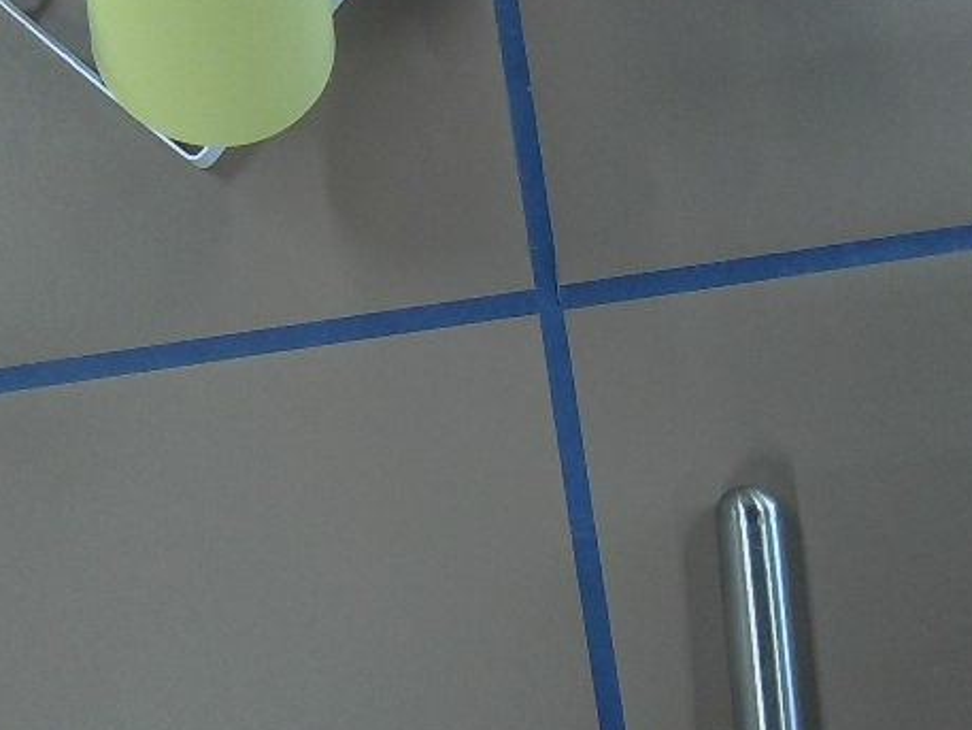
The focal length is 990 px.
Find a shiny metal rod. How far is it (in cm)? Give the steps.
Pixel: (758, 588)
Edge pixels: (735, 693), (799, 687)
Apparent span = √((799 - 735)² + (693 - 687)²) = 64 px
Physical span ≈ 2.3 cm
Depth = focal length × physical span / apparent span = 990 × 2.3 / 64 = 35.6 cm
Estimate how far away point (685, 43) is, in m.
0.388
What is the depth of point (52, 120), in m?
0.396
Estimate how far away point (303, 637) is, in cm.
38.9
